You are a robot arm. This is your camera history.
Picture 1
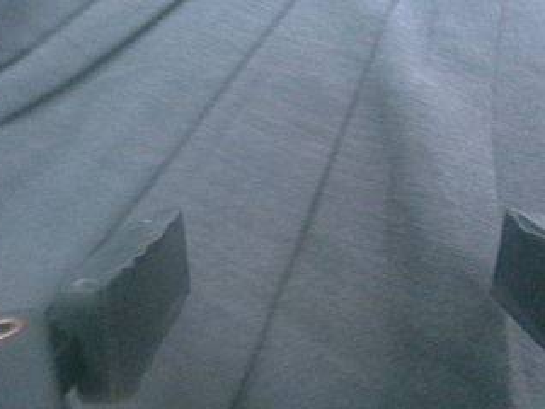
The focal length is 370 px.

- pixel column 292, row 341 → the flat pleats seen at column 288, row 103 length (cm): 10.6
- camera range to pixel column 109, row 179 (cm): 16.5
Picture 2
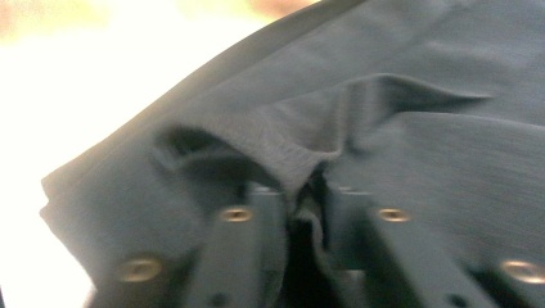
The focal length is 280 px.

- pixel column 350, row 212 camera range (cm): 7.4
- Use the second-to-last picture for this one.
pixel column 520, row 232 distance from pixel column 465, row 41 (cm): 14.4
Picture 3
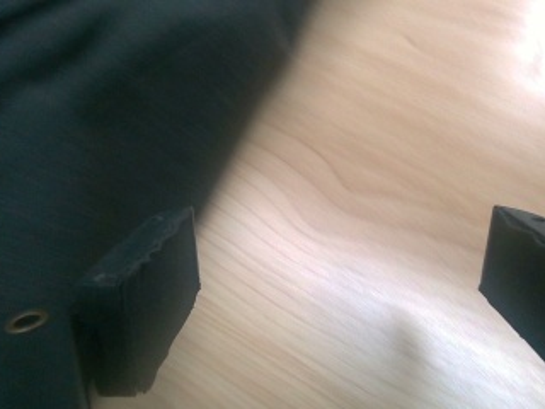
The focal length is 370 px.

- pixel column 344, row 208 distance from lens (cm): 16.9
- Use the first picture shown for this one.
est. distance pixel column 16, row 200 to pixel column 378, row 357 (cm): 16.0
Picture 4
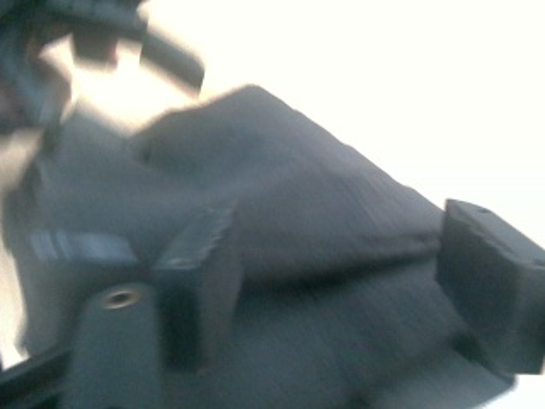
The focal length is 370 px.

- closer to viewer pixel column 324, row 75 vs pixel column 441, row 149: pixel column 441, row 149
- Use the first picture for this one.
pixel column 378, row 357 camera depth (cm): 12.0
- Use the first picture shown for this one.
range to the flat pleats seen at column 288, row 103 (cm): 17.4
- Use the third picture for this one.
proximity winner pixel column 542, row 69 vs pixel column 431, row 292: pixel column 431, row 292
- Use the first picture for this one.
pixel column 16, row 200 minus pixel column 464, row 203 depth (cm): 3.1
